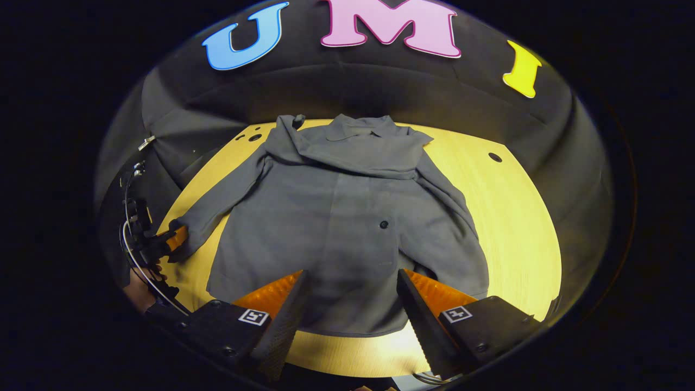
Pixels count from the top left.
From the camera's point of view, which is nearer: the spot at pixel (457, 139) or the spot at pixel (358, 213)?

Pretty sure it's the spot at pixel (358, 213).

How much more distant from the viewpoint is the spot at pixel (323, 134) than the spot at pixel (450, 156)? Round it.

Something like 9 cm.

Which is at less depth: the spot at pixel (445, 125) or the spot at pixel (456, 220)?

The spot at pixel (456, 220) is in front.

